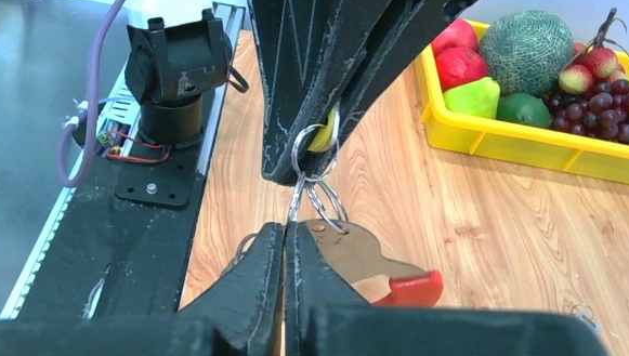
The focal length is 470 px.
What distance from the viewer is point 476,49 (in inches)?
26.10

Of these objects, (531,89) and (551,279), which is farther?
(531,89)

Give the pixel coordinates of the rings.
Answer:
[322, 201]

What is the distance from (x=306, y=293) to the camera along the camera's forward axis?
0.294ft

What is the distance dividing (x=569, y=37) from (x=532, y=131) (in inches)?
6.57

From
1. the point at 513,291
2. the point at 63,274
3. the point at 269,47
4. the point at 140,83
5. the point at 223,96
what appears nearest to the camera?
the point at 269,47

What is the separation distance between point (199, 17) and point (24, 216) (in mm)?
238

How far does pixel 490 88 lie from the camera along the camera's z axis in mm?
545

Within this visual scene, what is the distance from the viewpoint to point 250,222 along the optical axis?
0.46 m

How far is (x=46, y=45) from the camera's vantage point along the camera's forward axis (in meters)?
0.56

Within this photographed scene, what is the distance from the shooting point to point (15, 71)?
520 mm

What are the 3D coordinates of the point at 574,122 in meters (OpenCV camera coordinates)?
(0.317, -0.067, 0.588)

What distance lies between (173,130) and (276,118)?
329 millimetres

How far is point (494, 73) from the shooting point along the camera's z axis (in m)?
0.64

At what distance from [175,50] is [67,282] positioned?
0.701ft

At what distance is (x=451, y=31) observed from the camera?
0.66 metres

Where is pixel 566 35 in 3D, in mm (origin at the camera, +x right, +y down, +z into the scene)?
(323, -184, 617)

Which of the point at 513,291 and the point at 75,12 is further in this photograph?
the point at 75,12
